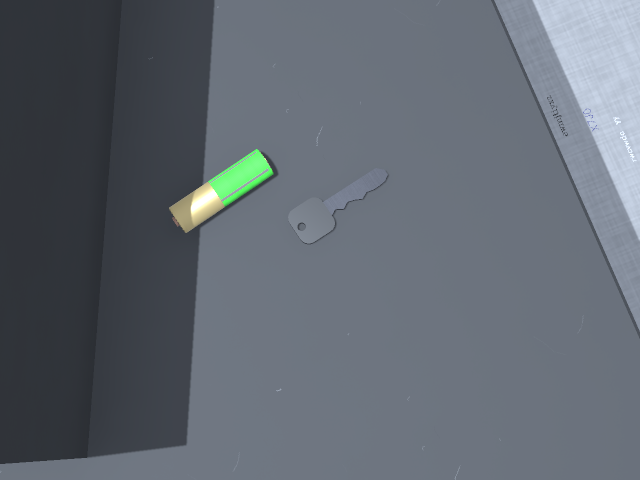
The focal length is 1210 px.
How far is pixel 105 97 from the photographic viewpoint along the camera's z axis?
22.01 inches

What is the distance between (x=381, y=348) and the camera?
561 millimetres

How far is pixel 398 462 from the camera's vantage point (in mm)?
552

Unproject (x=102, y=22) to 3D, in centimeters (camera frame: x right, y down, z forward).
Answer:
(-9.8, -9.8, 54.5)

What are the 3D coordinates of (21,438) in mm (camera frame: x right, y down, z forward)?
(-107, 71, 434)

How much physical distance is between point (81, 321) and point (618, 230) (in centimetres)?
105.9

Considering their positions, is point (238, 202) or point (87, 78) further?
point (238, 202)

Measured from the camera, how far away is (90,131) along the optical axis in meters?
0.53

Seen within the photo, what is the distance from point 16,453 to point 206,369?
14.3 centimetres

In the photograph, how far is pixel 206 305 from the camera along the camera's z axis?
56.4 cm

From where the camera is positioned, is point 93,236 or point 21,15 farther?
point 93,236

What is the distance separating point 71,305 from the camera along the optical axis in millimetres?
506

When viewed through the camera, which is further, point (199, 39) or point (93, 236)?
point (199, 39)

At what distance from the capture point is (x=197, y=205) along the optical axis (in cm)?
55.8

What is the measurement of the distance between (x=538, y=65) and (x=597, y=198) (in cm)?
18.3

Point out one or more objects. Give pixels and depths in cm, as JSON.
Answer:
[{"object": "battery", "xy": [221, 191], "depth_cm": 55.9}]

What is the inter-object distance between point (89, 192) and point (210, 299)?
0.08m

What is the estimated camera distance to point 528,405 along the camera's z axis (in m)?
0.56
